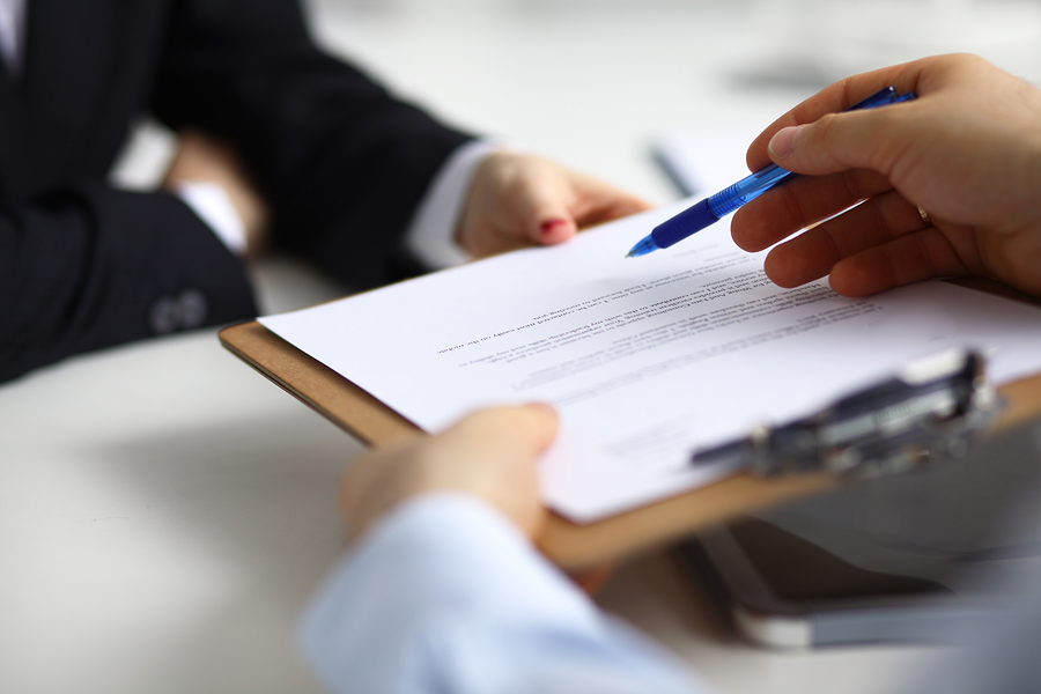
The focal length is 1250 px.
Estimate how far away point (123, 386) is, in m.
0.576
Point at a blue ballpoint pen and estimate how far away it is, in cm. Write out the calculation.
Position in the image: (737, 193)
Opposite edges: (626, 256), (913, 94)
Size in pixels = sqrt((913 - 626)**2 + (256 - 94)**2) = 330 px
Actual size ~ 13.8 cm
Distance = focal length * actual size / size in pixels = 1250 * 13.8 / 330 = 52.3 cm
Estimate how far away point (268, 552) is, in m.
0.444
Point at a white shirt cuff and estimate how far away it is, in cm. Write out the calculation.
Position in the image: (445, 207)
Opposite edges: (423, 263), (473, 140)
Size in pixels = sqrt((473 - 423)**2 + (263 - 140)**2) = 133 px
Actual size ~ 7.5 cm
Distance = focal length * actual size / size in pixels = 1250 * 7.5 / 133 = 70.5 cm
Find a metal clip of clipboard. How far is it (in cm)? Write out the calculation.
Position in the image: (878, 425)
Opposite edges: (695, 464), (996, 395)
Size in pixels = sqrt((996 - 695)**2 + (464 - 395)**2) = 309 px
Actual size ~ 9.4 cm
Distance = focal length * actual size / size in pixels = 1250 * 9.4 / 309 = 38.0 cm
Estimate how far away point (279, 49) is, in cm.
85.4
